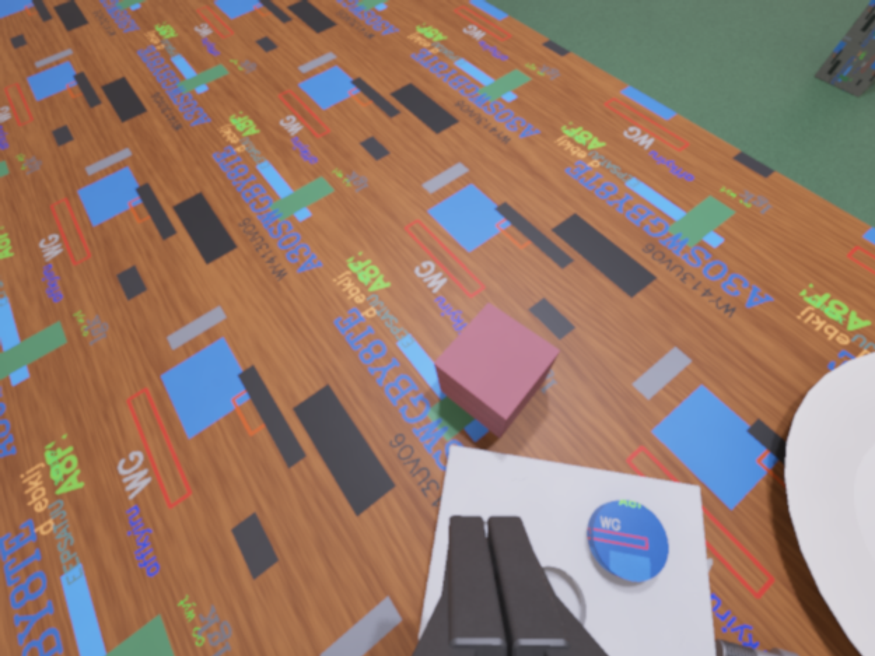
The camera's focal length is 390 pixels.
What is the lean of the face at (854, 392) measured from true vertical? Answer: around 69 deg
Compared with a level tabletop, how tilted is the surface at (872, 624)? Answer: around 21 deg
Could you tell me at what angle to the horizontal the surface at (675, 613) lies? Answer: around 0 deg
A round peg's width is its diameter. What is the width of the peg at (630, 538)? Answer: around 38 mm
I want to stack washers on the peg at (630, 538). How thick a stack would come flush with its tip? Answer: around 13 mm
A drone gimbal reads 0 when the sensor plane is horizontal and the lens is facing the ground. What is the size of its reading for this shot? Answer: around 27 deg
